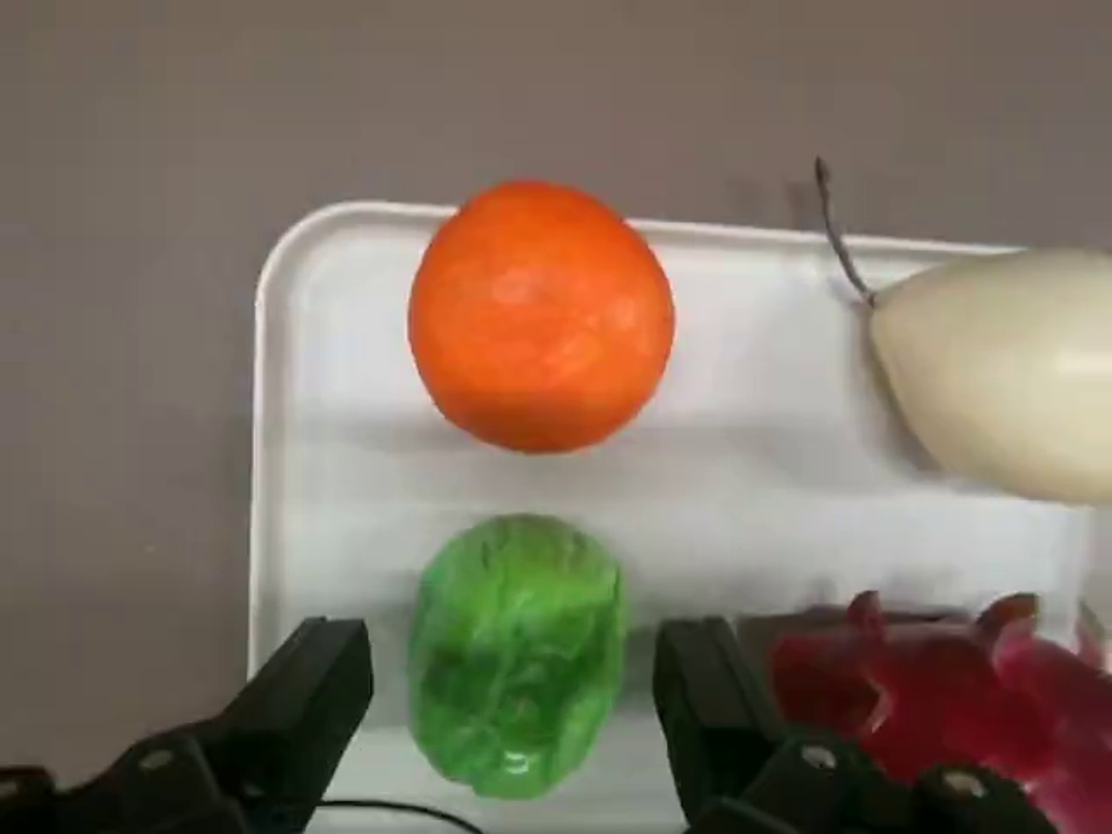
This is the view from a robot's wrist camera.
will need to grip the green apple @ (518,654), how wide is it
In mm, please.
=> Approximately 60 mm
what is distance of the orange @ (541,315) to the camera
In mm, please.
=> Approximately 159 mm
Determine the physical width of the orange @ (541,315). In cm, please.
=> Approximately 6.8 cm
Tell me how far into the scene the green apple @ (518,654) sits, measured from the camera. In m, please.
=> Approximately 0.167 m
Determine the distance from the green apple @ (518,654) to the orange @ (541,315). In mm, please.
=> Approximately 84 mm
